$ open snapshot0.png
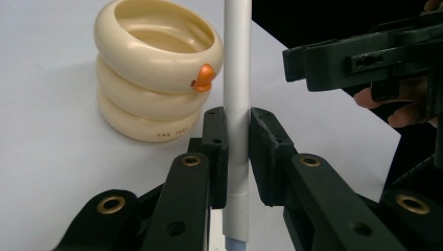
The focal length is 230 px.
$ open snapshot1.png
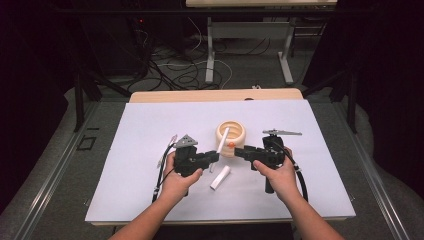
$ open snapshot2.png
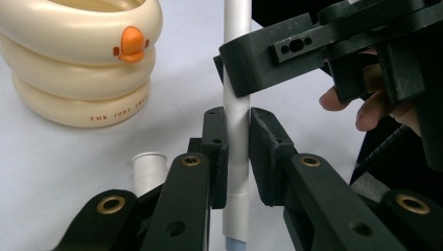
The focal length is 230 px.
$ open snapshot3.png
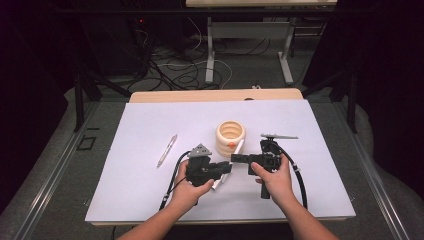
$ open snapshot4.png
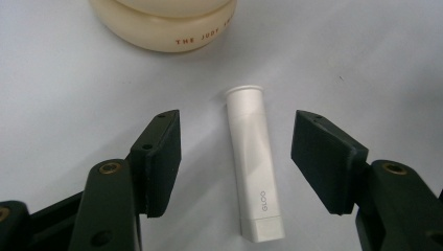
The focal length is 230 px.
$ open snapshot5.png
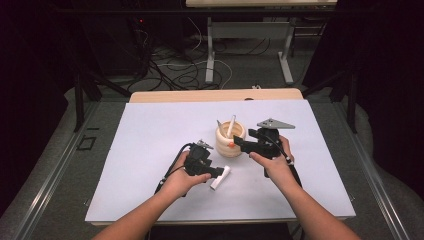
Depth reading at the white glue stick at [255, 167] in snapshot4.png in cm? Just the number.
13.0

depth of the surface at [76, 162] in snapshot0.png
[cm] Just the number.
18.4

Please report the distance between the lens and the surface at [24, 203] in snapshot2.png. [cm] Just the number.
14.3

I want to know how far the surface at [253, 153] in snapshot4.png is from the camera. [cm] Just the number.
13.3

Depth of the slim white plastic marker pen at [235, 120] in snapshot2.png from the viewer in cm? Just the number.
9.6

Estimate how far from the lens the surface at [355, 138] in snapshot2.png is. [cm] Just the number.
33.3

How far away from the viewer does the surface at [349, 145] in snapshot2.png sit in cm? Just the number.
31.6

